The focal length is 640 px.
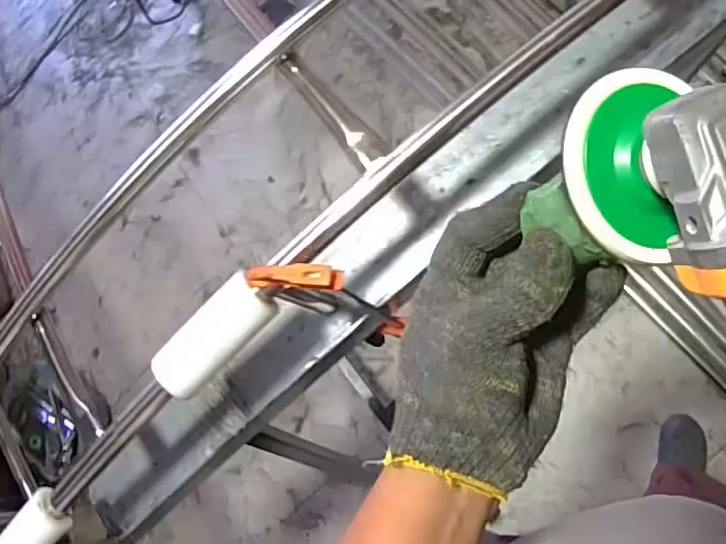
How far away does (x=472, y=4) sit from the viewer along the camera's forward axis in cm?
178.5

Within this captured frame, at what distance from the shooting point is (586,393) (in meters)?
1.46

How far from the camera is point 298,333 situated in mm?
679

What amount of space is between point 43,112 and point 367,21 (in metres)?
1.46

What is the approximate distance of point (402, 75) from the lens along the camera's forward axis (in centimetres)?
179.3

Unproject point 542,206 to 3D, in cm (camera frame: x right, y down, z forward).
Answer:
(8.3, -3.0, 28.7)

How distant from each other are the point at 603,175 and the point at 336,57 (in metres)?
1.73

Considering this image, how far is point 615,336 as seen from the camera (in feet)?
4.83

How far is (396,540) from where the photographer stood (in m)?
0.32

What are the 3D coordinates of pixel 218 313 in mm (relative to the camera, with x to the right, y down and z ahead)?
(-125, 35, 536)

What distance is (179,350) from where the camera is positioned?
540 millimetres

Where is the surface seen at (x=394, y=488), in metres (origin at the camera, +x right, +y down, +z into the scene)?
(0.013, 0.113, 0.321)

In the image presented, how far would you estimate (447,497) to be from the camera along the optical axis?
0.31 m

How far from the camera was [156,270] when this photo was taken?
77.45 inches
